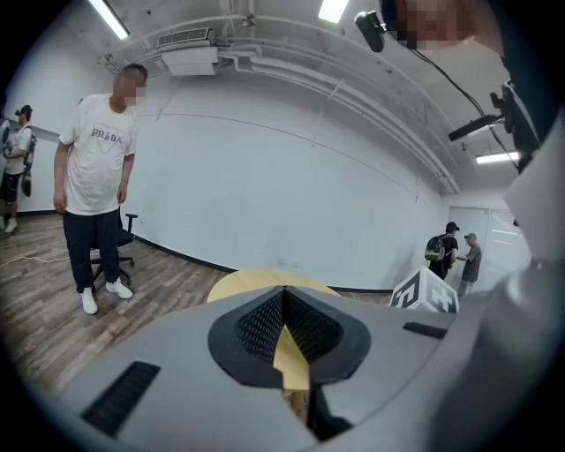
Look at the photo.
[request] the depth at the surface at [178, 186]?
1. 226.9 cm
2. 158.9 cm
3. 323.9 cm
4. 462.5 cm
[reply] 2
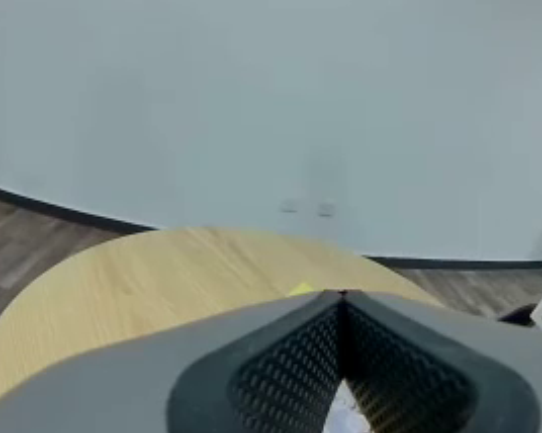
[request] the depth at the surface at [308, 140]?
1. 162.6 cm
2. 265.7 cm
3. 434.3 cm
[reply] 1
